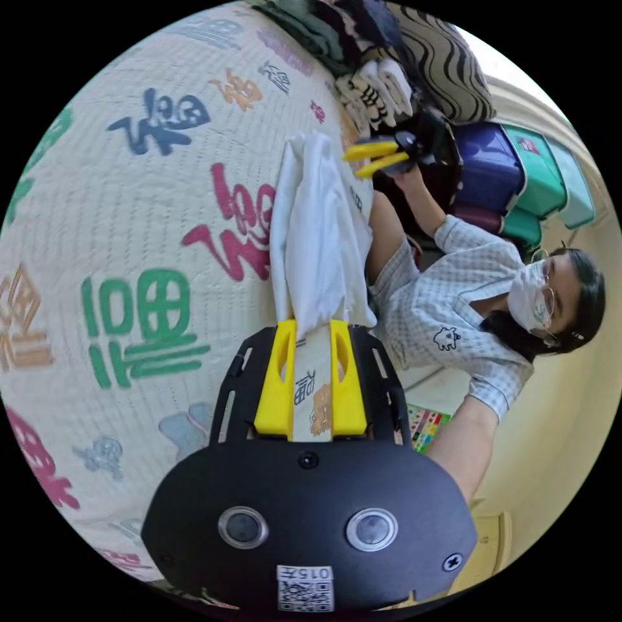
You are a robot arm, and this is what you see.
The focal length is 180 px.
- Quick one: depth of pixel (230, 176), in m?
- 0.144 m
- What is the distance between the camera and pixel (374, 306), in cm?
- 78.5 cm
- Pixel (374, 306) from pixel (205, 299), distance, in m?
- 0.733 m
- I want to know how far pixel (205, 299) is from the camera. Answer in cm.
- 16.0 cm
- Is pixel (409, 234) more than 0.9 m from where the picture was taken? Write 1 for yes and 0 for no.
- 1
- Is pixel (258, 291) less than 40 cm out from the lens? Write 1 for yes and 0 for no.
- 1
